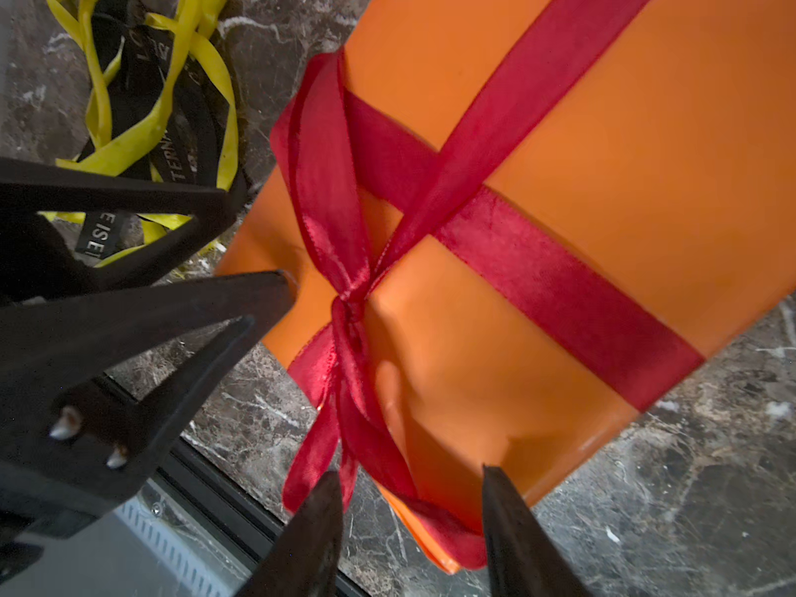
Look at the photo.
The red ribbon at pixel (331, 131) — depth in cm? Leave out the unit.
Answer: 10.5
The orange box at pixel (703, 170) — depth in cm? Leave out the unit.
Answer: 7.9
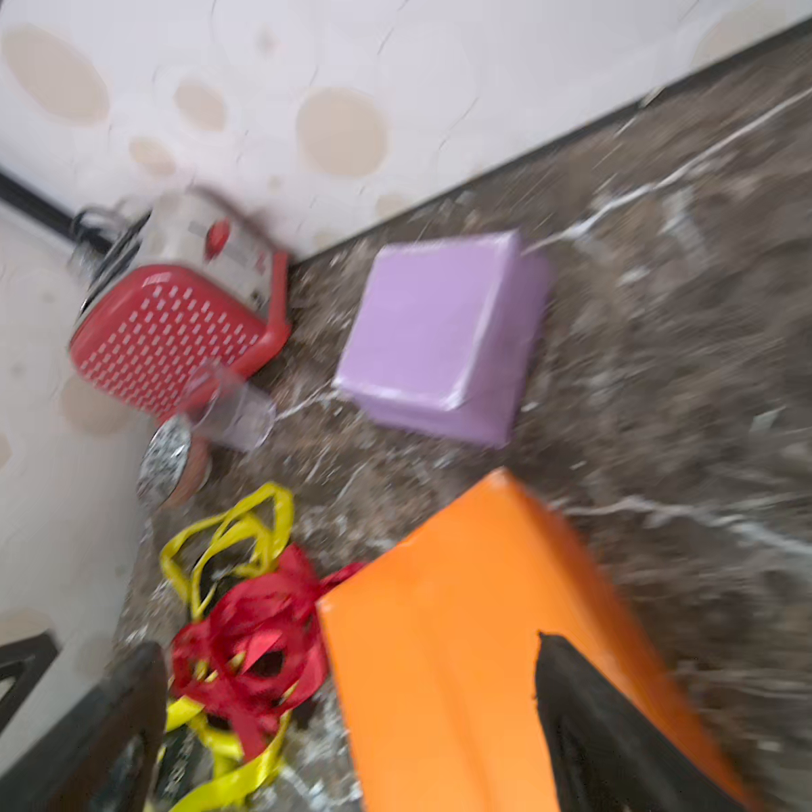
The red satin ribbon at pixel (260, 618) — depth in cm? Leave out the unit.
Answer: 42.7
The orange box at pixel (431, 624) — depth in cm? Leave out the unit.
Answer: 22.8
